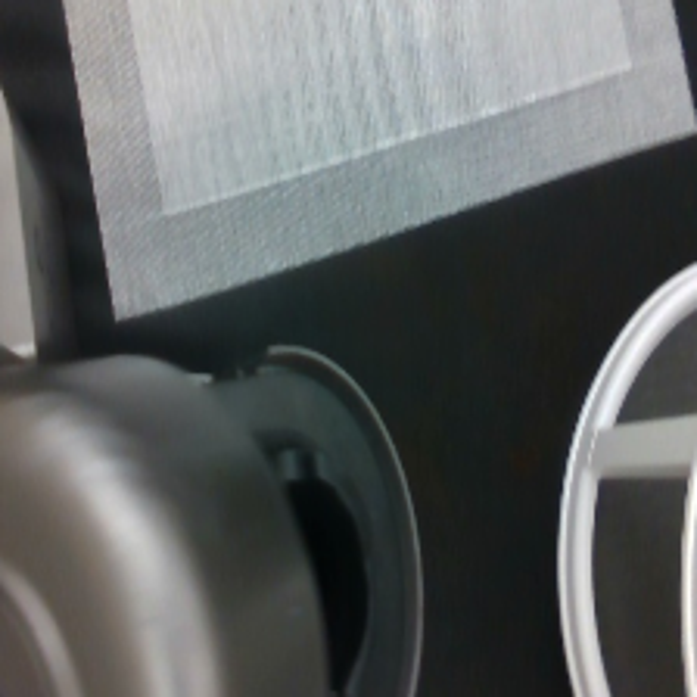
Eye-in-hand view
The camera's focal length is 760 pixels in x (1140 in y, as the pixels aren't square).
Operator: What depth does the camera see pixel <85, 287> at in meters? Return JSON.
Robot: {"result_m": 0.494}
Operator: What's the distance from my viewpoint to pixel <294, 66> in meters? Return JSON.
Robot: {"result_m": 0.533}
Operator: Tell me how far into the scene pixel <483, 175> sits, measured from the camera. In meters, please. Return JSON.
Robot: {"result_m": 0.548}
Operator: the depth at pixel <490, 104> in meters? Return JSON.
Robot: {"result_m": 0.554}
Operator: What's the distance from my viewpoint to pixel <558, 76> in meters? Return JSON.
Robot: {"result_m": 0.565}
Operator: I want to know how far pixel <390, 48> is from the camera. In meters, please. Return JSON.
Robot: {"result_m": 0.545}
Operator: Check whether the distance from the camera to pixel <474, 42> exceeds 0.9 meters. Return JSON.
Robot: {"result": false}
